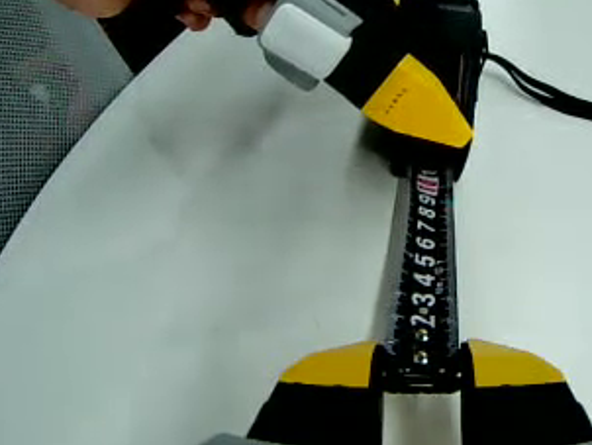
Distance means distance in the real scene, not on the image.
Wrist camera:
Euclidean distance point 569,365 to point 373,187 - 13 centimetres.
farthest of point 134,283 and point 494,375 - Point 134,283.
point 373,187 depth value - 21 centimetres.
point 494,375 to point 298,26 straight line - 13 centimetres.
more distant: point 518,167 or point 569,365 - Point 518,167.
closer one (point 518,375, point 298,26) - Point 518,375.
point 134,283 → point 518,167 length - 21 centimetres.
